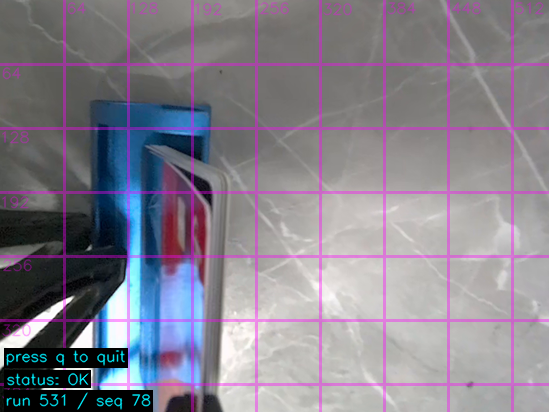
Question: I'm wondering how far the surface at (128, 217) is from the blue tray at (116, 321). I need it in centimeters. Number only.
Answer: 3.9

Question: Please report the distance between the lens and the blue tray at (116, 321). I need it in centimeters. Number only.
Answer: 15.4

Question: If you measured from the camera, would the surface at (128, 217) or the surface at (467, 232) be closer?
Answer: surface at (128, 217)

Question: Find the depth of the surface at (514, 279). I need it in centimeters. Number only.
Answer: 19.2

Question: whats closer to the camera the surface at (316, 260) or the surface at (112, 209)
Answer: surface at (112, 209)

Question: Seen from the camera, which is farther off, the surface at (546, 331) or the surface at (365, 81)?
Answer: surface at (546, 331)

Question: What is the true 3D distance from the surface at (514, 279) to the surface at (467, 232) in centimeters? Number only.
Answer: 2.9

